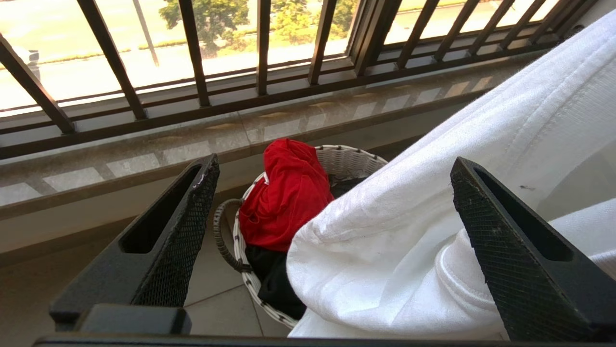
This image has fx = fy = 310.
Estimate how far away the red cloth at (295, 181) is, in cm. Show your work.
True size ~ 21.4 cm
Edge pixels: (267, 248), (311, 146)
Size in pixels = sqrt((311 - 267)**2 + (248 - 146)**2) = 111 px
Depth = focal length * true size / size in pixels = 310 * 21.4 / 111 = 59.8 cm
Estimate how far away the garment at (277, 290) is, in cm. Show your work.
True size ~ 12.0 cm
Edge pixels: (261, 247), (286, 314)
Size in pixels = sqrt((286 - 261)**2 + (314 - 247)**2) = 72 px
Depth = focal length * true size / size in pixels = 310 * 12.0 / 72 = 51.7 cm
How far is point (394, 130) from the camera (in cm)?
95.4
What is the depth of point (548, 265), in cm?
7.2
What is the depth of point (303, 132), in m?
0.743
